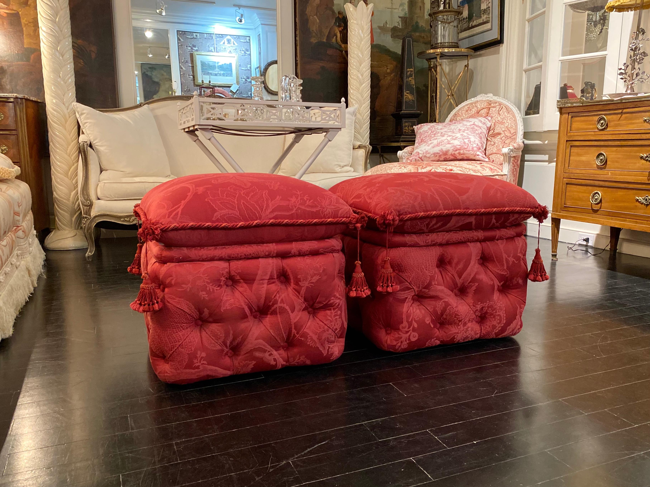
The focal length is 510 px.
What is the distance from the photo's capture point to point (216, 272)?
4.64 feet

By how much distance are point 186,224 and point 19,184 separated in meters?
1.92

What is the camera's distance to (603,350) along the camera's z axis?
1754 millimetres

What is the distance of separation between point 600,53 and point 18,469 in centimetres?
384

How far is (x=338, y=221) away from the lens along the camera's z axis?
4.99 feet

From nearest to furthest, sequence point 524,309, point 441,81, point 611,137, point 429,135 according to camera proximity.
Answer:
point 524,309 → point 611,137 → point 429,135 → point 441,81

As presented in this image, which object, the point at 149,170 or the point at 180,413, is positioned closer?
the point at 180,413

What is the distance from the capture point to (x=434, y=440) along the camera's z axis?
120 cm

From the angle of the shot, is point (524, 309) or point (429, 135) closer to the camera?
point (524, 309)

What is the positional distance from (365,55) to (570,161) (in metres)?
2.20

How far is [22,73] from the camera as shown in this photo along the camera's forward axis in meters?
4.09

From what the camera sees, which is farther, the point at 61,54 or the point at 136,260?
the point at 61,54

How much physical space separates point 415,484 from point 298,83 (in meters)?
2.73

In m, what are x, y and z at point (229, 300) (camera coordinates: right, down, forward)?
(-0.27, 0.16, 1.43)

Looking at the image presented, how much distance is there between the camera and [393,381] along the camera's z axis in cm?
151

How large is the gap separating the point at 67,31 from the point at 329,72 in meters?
2.25

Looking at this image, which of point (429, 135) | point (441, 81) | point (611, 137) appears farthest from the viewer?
point (441, 81)

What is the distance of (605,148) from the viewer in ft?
9.43

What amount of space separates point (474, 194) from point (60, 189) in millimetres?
3328

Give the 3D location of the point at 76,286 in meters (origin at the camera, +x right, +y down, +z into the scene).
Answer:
(-1.27, 0.22, 2.61)

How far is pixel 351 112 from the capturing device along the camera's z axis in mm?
4289

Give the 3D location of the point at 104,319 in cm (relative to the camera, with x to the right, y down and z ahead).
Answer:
(-90, 31, 209)

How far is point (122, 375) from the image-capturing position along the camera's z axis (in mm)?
1563
